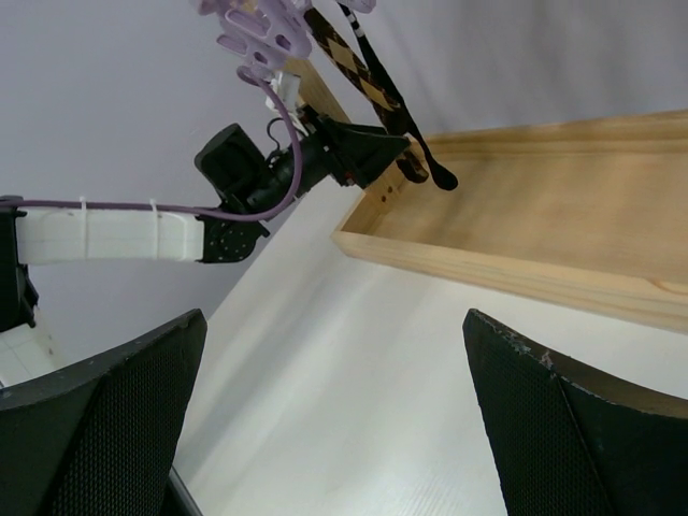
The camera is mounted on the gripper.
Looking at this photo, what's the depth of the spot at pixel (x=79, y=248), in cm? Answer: The depth is 41.7 centimeters.
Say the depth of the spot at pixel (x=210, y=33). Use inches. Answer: Looks like 33.1 inches.
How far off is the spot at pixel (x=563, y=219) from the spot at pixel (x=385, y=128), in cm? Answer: Roughly 24.6 centimeters in a straight line.
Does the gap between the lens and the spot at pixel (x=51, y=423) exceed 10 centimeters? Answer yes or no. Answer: No.
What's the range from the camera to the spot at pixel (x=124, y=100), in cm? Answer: It's 76.8 centimeters away.
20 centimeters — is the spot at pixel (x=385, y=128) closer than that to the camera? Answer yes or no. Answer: No.
